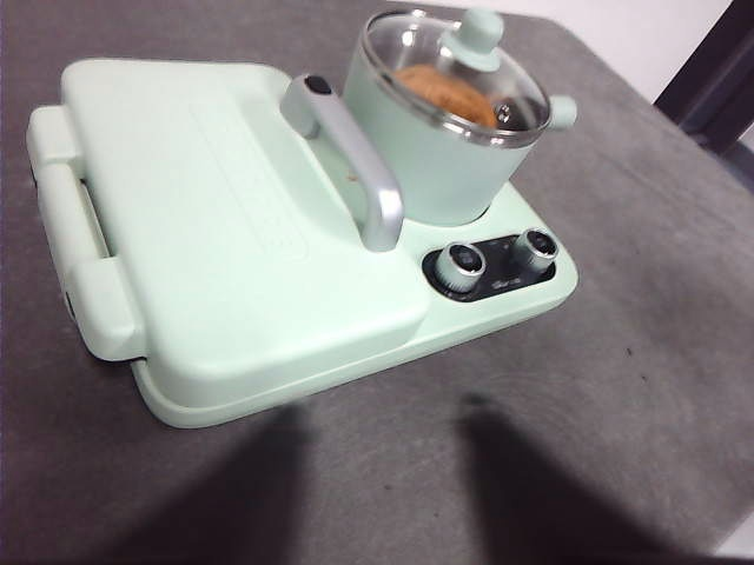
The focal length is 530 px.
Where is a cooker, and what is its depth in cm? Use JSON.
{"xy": [235, 283], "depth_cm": 28.4}
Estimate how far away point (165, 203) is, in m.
0.302
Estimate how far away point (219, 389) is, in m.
0.261
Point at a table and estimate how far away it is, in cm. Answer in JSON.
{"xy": [614, 390], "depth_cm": 46.2}
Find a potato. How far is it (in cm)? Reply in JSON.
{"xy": [443, 94], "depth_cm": 39.3}
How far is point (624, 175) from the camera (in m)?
0.729
